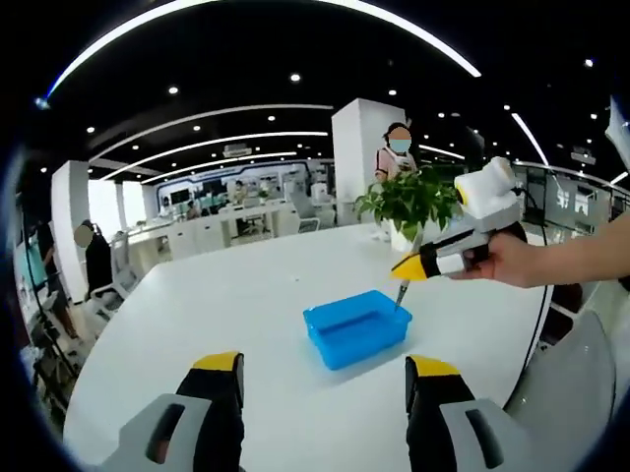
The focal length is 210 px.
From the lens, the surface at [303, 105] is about 304 centimeters away.
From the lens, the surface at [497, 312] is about 36 centimeters away.
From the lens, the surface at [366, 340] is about 31 centimeters away.
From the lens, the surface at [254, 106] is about 272 centimeters away.
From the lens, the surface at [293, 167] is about 500 centimeters away.
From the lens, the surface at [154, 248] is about 238 centimeters away.
